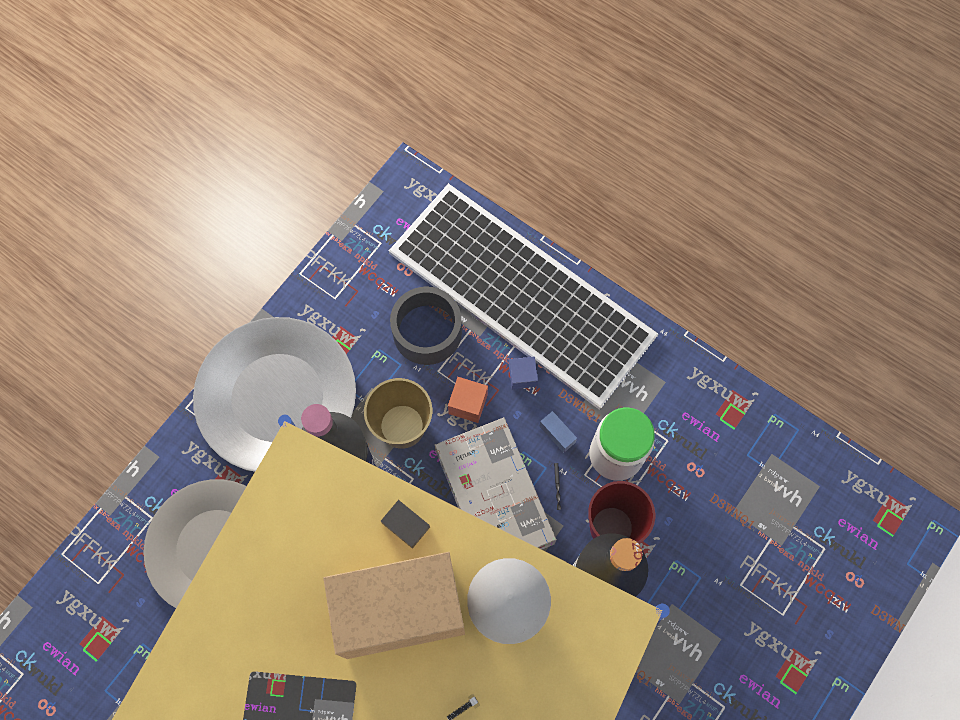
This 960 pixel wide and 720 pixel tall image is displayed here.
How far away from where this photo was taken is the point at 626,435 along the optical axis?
1296 millimetres

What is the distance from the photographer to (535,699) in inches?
34.00

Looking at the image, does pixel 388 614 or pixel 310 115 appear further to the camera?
pixel 310 115

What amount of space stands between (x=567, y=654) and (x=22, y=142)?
1.955 m

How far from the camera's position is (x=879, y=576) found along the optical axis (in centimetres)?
135.6

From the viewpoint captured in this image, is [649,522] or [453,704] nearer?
[453,704]

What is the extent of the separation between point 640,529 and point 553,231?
42.55 inches

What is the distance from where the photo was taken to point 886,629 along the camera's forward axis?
1336mm

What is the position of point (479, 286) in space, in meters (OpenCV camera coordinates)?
(-0.001, -0.099, 1.458)

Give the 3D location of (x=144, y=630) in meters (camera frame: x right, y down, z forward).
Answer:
(-0.412, 0.332, 1.334)

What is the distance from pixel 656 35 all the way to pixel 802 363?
0.816 metres

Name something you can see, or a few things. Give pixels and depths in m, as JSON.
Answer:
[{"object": "cup", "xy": [621, 511], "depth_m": 1.377}]

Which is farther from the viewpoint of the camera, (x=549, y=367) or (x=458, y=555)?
(x=549, y=367)

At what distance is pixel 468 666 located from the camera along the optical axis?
2.859 ft

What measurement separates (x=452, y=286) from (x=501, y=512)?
31.8 centimetres

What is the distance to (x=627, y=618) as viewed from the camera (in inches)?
34.78

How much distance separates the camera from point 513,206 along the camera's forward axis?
2.309 metres

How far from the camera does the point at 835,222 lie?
2.299 m
